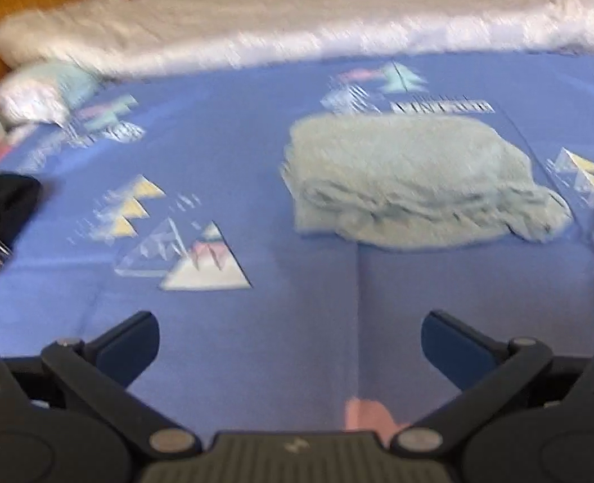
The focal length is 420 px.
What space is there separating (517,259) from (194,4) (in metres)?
1.442

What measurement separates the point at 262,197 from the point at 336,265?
14.7cm

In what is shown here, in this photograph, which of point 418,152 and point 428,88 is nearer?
point 418,152

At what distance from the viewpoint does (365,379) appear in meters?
0.281

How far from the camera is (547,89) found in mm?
648

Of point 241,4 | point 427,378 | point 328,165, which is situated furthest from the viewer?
point 241,4

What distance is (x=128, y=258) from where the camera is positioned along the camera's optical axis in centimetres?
42.6

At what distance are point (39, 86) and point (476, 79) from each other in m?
0.962

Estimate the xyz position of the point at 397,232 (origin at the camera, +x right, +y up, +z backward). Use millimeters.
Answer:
(95, 8, -390)

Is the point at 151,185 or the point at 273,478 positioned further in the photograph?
the point at 151,185

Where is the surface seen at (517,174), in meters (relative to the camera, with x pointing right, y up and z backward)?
(0.227, 0.067, -0.387)

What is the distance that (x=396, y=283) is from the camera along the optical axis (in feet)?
1.152

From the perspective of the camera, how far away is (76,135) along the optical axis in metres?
0.726

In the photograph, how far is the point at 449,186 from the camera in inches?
15.37

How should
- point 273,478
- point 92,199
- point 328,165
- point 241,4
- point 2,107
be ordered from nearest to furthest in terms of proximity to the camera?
point 273,478 < point 328,165 < point 92,199 < point 2,107 < point 241,4

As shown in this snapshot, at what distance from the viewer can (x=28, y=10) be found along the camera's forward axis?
3.561ft

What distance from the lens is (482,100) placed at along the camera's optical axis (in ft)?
2.063

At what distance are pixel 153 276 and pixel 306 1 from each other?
41.20 inches

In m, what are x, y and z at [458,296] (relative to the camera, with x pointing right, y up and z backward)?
(0.133, -0.046, -0.329)

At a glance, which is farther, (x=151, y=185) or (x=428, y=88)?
(x=428, y=88)

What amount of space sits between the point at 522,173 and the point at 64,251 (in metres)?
0.523

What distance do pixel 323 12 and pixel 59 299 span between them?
0.921m

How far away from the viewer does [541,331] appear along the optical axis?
285mm
